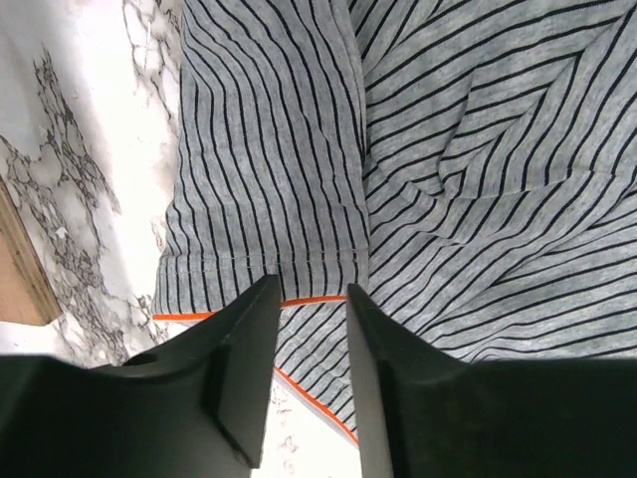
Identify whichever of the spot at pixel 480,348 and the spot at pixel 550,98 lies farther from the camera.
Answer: the spot at pixel 480,348
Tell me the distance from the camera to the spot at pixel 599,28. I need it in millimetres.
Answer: 114 millimeters
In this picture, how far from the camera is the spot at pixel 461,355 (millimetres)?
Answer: 181 millimeters
